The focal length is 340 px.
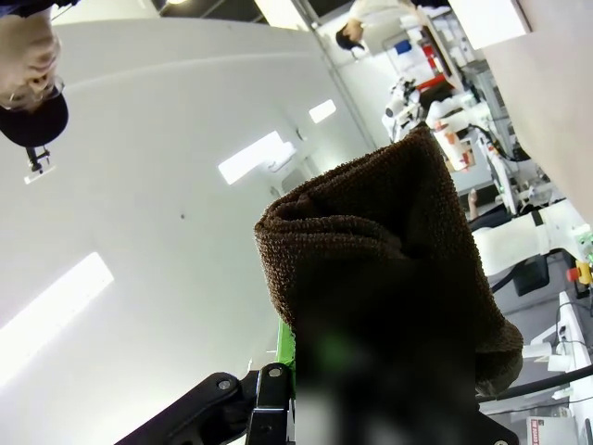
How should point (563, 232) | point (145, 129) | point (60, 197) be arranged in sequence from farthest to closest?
point (145, 129) → point (60, 197) → point (563, 232)

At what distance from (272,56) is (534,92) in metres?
4.011

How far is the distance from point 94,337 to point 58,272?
1.204 feet

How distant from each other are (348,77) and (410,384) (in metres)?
6.604

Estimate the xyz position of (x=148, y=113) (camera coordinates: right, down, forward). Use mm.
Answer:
(-1005, -803, 2062)

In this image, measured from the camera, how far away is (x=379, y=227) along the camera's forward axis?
0.387 feet

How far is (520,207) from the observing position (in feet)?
6.999

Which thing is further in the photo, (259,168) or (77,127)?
(259,168)

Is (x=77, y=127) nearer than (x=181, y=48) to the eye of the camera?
Yes

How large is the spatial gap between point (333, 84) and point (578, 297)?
5428mm

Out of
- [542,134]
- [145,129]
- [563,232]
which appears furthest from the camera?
[145,129]

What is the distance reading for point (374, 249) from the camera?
0.365 ft

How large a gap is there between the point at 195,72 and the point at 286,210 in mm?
2926

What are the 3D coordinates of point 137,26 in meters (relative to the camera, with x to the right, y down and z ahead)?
(-1.254, -1.623, 2.119)

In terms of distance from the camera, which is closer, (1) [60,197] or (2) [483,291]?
(2) [483,291]

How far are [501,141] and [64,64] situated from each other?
2.869 m

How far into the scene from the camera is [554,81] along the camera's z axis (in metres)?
0.356

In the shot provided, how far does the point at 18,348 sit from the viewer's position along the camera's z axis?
41.71 inches

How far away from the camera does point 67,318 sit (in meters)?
1.313

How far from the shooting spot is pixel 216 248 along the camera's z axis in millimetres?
2251

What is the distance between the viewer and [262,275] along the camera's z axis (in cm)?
253.9

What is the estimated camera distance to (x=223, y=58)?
299.9 centimetres

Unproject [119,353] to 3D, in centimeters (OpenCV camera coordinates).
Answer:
(-90.3, 62.9, 148.1)
